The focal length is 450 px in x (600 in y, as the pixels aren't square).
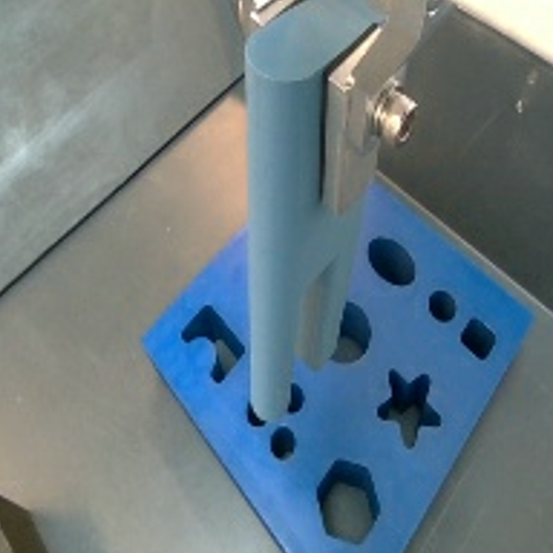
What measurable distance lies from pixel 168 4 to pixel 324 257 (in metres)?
0.438

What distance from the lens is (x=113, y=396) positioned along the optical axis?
0.413 metres

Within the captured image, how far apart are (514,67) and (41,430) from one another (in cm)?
46.6

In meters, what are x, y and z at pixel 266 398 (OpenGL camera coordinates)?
(-0.004, -0.039, -0.196)

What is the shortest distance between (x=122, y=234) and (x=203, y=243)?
0.091 metres

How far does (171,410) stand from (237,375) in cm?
8.3

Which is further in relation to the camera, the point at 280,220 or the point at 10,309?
the point at 10,309

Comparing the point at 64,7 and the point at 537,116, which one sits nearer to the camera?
the point at 537,116

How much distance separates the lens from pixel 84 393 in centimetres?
41.7

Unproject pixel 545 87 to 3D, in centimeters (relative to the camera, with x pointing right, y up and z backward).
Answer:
(21.4, 11.2, -34.2)

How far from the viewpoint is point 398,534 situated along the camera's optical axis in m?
0.298

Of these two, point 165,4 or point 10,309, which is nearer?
point 10,309

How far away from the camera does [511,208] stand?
39.6cm

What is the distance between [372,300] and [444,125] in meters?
0.153

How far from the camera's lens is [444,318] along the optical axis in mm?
381

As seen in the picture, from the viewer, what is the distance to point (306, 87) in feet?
0.346

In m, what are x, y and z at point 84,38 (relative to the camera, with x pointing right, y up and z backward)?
(-0.200, 0.187, -0.466)

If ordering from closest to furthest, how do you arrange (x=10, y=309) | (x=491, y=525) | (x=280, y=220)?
(x=280, y=220) → (x=491, y=525) → (x=10, y=309)

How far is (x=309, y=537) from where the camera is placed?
0.996ft

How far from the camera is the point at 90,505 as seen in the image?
376mm

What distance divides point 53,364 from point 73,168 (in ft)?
0.524

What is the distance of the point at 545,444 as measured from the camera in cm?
35.8

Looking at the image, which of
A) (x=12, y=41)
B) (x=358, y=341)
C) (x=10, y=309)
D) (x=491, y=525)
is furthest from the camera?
(x=10, y=309)
